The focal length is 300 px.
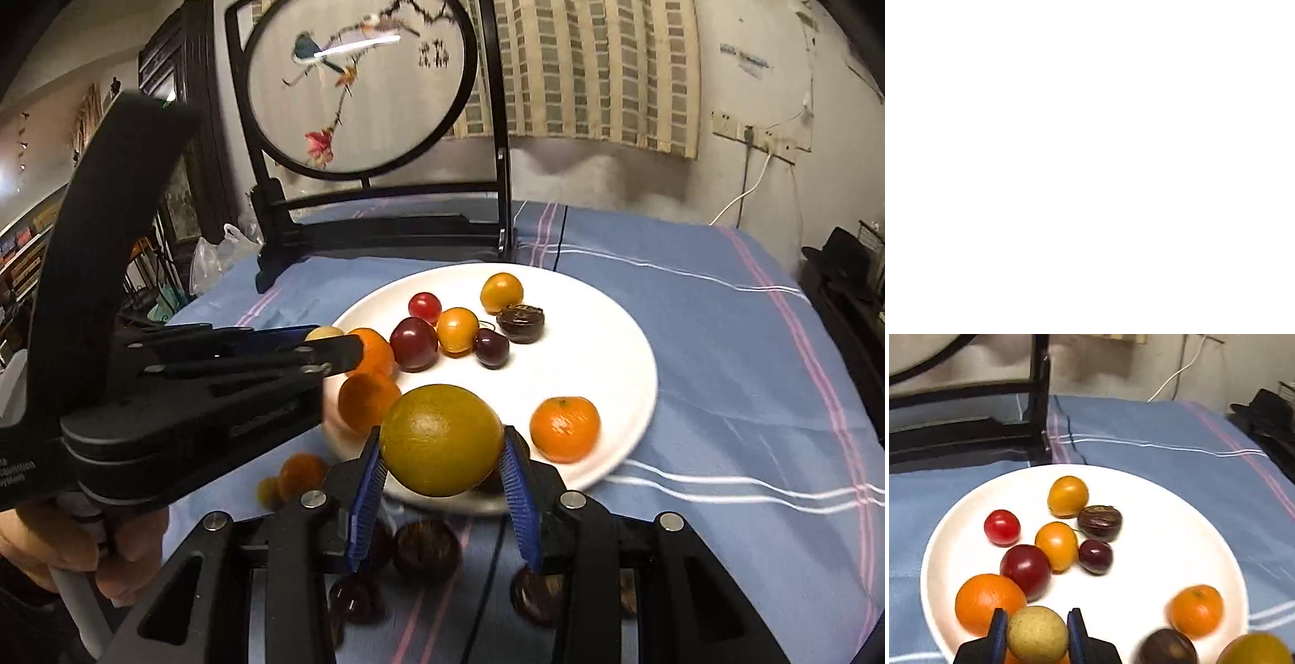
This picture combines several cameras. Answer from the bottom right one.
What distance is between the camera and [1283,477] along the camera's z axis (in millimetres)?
460

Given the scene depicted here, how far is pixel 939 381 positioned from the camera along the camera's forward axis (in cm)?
84.2

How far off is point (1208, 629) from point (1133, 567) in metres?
0.09

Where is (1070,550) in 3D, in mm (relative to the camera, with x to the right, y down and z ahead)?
(-17, 40, 226)

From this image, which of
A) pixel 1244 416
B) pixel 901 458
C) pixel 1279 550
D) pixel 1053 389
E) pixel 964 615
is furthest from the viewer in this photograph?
pixel 1244 416

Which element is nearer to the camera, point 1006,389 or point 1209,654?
point 1209,654

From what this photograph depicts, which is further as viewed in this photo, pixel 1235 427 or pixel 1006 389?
pixel 1235 427

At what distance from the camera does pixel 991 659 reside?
7.8 cm

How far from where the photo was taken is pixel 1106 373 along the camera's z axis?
3.351 ft

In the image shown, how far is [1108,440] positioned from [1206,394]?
935 mm

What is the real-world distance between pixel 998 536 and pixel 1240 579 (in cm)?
20.7

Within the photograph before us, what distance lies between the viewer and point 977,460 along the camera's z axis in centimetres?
35.1

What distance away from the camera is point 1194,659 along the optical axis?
16.7cm

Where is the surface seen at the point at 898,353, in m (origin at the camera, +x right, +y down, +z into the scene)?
(-0.182, -0.159, 0.227)

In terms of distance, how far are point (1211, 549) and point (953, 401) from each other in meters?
0.48

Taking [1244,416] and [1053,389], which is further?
[1244,416]

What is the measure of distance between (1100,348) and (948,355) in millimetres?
819

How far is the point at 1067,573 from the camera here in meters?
0.23

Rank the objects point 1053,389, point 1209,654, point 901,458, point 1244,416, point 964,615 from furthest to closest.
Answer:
1. point 1244,416
2. point 1053,389
3. point 901,458
4. point 1209,654
5. point 964,615

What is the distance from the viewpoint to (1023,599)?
0.17m

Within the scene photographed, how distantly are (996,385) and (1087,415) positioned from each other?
229 millimetres

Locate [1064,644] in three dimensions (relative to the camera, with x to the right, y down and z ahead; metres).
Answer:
(-0.009, 0.057, 0.106)

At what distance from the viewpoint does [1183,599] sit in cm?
19.9
